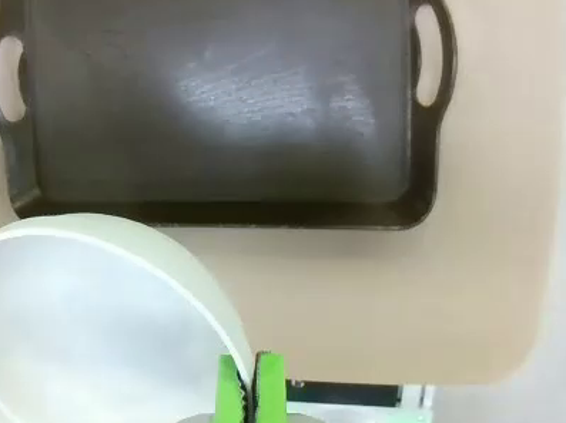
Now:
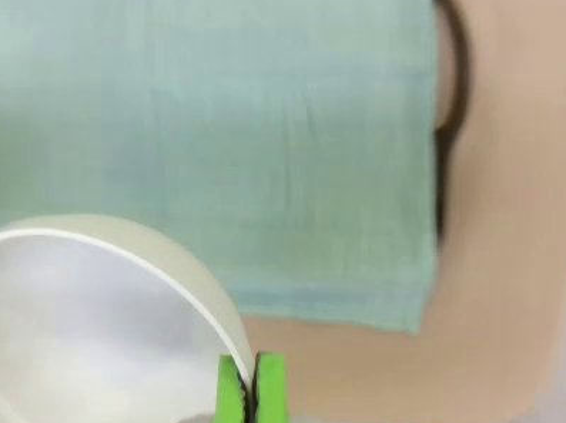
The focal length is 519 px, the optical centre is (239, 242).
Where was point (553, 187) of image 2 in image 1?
[529, 161]
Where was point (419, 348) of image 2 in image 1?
[416, 308]
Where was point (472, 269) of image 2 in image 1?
[461, 234]
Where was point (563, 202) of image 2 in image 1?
[539, 175]
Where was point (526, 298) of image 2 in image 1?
[510, 262]
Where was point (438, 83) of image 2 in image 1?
[428, 70]
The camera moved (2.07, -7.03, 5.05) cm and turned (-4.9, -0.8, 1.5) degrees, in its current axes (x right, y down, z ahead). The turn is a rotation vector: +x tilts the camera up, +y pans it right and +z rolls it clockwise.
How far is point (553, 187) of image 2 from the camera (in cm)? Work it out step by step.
Same point in image 1: (529, 161)
Lens distortion: too large to triangulate
Depth: about 33.9 cm
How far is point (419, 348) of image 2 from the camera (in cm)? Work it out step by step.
Same point in image 1: (416, 308)
Lens distortion: too large to triangulate
Depth: about 40.5 cm
